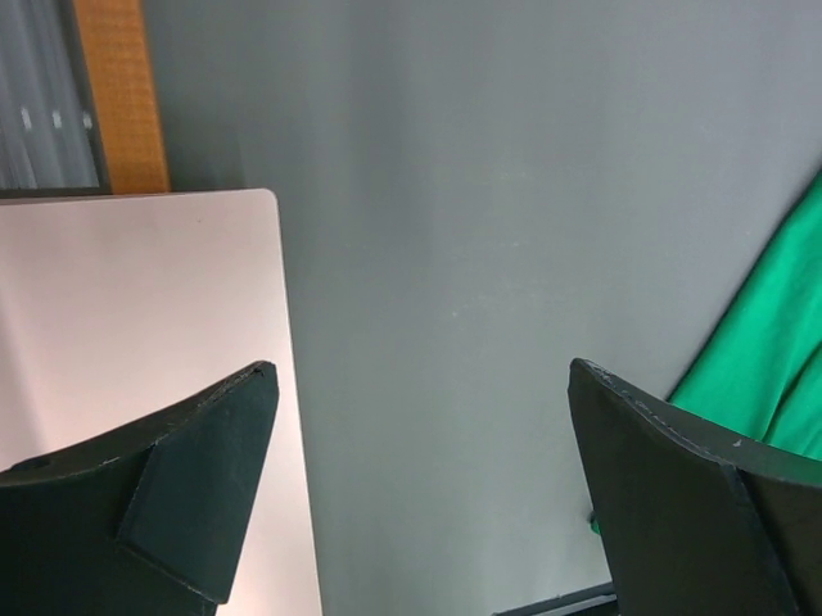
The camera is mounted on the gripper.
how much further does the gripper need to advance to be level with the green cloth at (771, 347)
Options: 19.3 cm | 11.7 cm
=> 11.7 cm
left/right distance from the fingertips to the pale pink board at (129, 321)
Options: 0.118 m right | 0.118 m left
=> 0.118 m left
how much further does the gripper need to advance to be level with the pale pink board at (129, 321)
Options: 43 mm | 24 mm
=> 43 mm
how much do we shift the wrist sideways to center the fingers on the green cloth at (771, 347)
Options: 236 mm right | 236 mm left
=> 236 mm right
